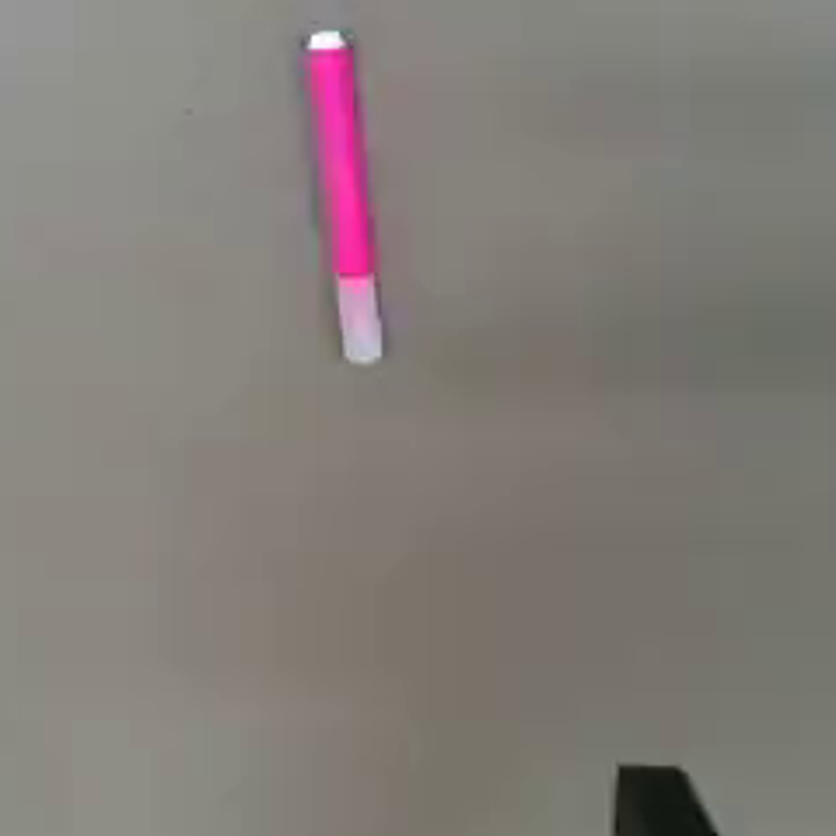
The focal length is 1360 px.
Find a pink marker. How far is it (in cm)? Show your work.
Position in the image: (334, 75)
Endpoints: (328, 31), (361, 362)
Size in the image = sqrt((361 - 328)^2 + (362 - 31)^2) = 333 px
Physical size: about 13.3 cm
Depth = focal length * physical size / size in the image = 1360 * 13.3 / 333 = 54.3 cm
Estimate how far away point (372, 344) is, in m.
0.56
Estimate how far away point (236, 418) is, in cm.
57.3
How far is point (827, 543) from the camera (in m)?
0.59
